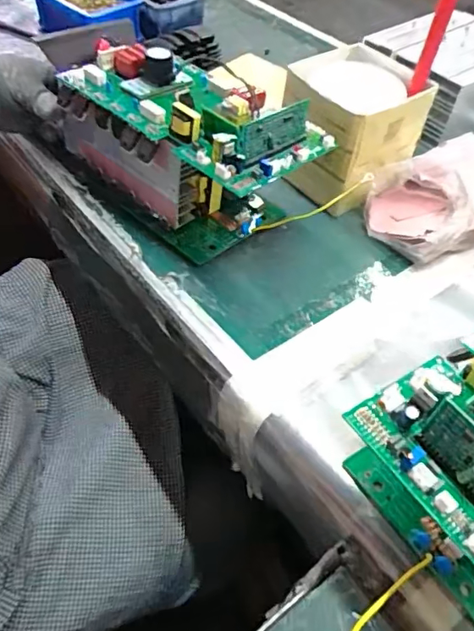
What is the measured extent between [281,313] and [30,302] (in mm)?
319

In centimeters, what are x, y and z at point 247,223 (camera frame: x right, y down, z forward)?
(1.0, -8.8, 49.1)

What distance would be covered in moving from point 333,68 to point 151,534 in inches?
19.48

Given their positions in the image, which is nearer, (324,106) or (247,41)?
(324,106)

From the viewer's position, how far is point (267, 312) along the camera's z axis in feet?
1.41

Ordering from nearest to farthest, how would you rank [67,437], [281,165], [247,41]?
[281,165] < [67,437] < [247,41]

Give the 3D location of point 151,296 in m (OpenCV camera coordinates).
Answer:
(-0.075, -0.017, 0.443)

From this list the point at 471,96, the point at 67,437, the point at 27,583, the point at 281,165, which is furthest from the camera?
the point at 471,96

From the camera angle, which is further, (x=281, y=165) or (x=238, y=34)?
(x=238, y=34)

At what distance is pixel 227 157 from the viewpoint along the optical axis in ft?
1.26

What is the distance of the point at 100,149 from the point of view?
1.638 feet

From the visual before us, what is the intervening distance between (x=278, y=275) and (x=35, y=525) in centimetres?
33.2

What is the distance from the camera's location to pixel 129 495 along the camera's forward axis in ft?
1.75

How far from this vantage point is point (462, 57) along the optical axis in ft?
1.98

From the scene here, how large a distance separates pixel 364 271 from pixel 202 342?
0.552 feet

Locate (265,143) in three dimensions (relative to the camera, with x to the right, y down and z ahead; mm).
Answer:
(22, -136, 405)

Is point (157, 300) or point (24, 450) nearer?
point (157, 300)

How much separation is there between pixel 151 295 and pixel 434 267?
0.27m

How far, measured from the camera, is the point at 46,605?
0.46 m

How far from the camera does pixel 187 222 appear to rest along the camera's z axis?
0.49m

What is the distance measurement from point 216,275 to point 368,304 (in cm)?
13.6

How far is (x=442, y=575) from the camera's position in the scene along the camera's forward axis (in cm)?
30.0

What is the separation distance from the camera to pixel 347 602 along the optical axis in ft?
0.97
